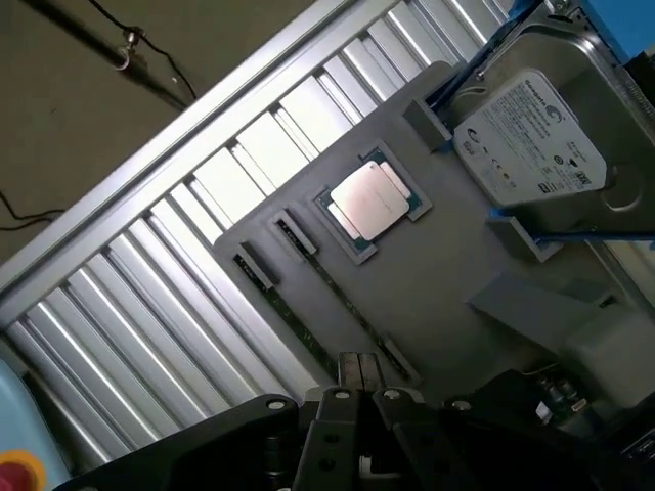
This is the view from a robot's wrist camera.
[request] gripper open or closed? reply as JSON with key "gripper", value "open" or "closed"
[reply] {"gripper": "closed"}
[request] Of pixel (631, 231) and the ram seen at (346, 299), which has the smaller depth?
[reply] pixel (631, 231)
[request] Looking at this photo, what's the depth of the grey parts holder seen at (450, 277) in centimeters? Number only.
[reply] 28
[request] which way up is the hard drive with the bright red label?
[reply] label's white, not red; it's facing up
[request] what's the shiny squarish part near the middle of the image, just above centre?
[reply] a CPU
